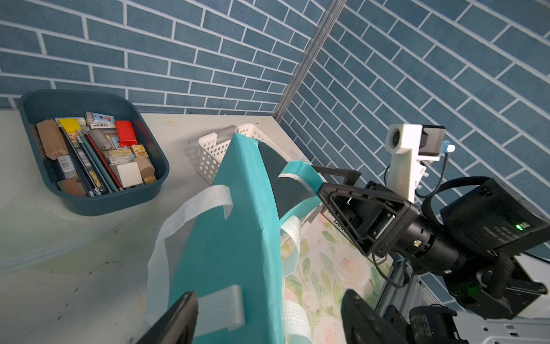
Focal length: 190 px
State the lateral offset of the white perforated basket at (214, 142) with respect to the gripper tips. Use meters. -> It's 0.135 m left.
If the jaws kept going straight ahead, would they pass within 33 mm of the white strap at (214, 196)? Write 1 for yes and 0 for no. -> 0
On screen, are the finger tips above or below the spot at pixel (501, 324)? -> In the photo, the finger tips are above the spot at pixel (501, 324).
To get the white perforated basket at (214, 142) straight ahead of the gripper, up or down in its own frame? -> You'd move down.
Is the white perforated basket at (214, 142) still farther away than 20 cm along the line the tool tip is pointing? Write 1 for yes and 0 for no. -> 1
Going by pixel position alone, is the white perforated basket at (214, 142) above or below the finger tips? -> In the photo, the white perforated basket at (214, 142) is above the finger tips.
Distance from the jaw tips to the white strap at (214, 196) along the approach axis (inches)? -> Estimated 3.9 in.
